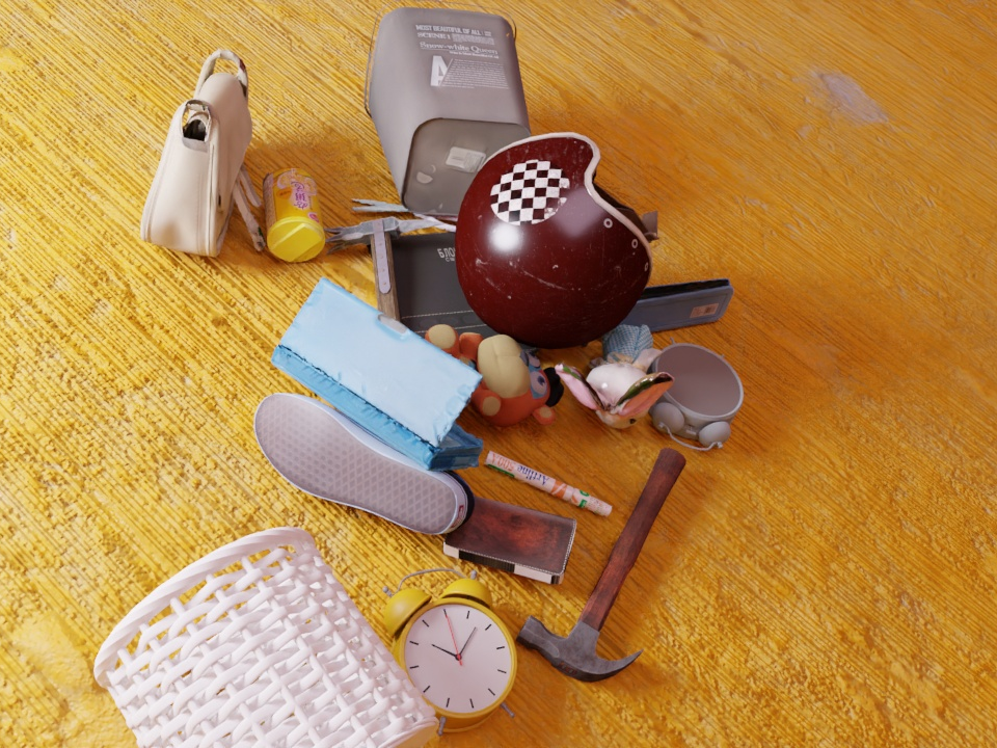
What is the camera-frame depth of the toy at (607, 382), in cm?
112.2
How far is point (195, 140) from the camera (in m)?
1.03
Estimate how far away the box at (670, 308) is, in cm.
124.5
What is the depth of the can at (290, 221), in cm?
114.4
